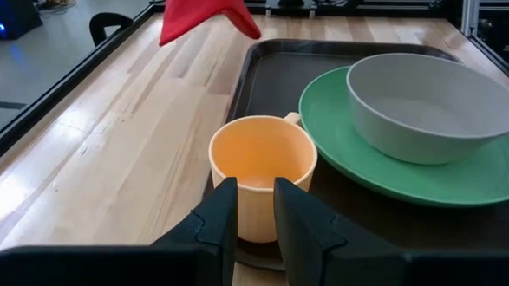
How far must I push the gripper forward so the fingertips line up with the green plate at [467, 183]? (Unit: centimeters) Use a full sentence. Along the tool axis, the green plate at [467, 183] sits beyond the tool tip by 16 cm.
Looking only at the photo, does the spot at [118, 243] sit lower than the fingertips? Yes.
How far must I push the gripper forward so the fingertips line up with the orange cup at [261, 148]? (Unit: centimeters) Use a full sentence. Along the tool axis, the orange cup at [261, 148] sits beyond the tool tip by 16 cm.
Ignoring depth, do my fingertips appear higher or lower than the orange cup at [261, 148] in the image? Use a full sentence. The fingertips are lower in the image.
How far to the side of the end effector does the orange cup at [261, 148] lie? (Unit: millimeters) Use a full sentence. To line the gripper up with the orange cup at [261, 148], it needs to move 16 mm to the right.
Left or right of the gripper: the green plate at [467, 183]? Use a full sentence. For alignment with the green plate at [467, 183], the direction of travel is right.
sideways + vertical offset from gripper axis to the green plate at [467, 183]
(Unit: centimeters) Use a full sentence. Move the gripper 23 cm to the right and 8 cm down.
